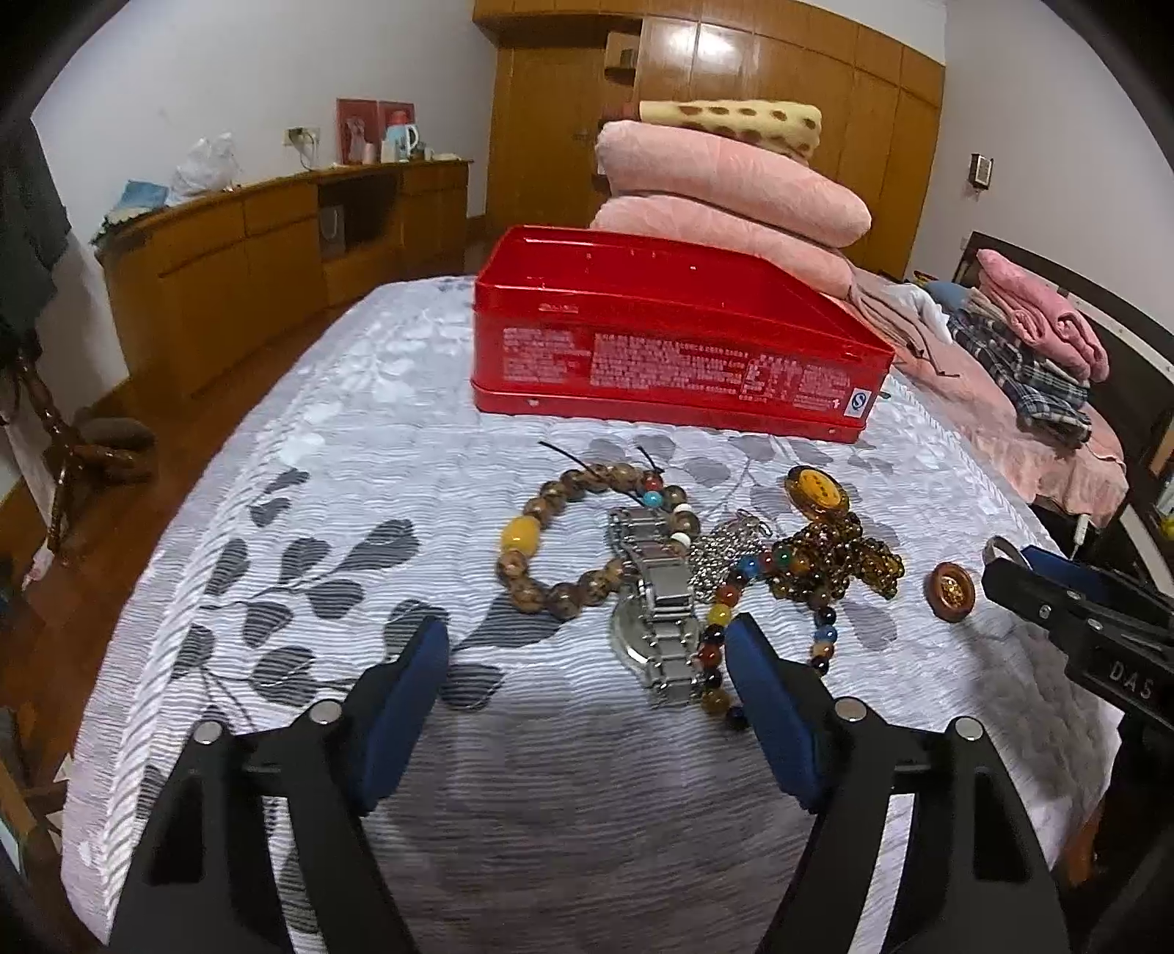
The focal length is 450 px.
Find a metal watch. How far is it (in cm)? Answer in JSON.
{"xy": [654, 634], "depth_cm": 13.1}
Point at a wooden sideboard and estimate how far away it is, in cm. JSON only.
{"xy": [230, 276], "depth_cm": 97.7}
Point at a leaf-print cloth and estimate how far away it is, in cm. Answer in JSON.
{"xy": [556, 813], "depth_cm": 9.5}
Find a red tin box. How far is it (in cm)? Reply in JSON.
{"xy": [585, 323], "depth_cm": 19.9}
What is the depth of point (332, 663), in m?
0.12
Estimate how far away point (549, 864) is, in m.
0.08
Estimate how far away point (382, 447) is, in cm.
19.8
